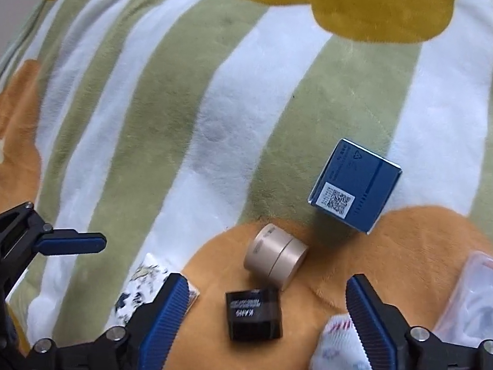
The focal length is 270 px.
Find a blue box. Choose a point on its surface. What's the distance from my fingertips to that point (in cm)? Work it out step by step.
Where the fingertips would meet: pixel (267, 283), depth ~ 12.9 cm
Blue box: pixel (356, 190), depth ~ 12.6 cm
Ahead = object depth - fingertip depth = 12.6 - 12.9 = -0.3 cm
Right of the fingertips ~ 4.3 cm
Down from the fingertips ~ -4.5 cm
Straight-line distance = sqrt(ahead**2 + right**2 + down**2) = sqrt((-0.3)**2 + 4.3**2 + (-4.5)**2) = 6.2 cm
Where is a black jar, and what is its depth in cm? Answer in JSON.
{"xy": [254, 314], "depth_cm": 14.9}
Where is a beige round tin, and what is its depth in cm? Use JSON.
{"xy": [278, 257], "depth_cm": 15.5}
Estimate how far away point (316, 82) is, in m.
0.17
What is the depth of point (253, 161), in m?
0.18
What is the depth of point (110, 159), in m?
0.22
